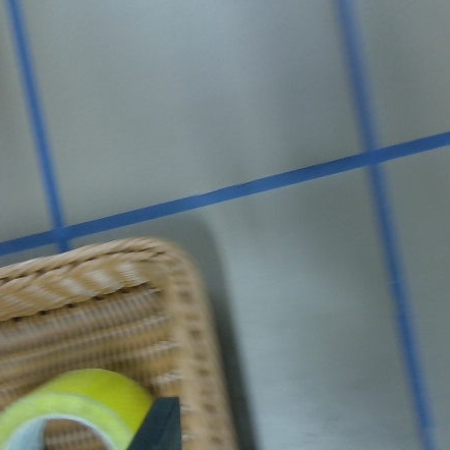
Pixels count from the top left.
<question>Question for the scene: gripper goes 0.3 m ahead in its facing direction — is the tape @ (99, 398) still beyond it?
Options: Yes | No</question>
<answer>No</answer>
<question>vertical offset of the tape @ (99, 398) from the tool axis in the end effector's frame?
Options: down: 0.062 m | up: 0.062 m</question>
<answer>down: 0.062 m</answer>
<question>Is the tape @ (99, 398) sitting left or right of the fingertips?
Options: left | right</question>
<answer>left</answer>
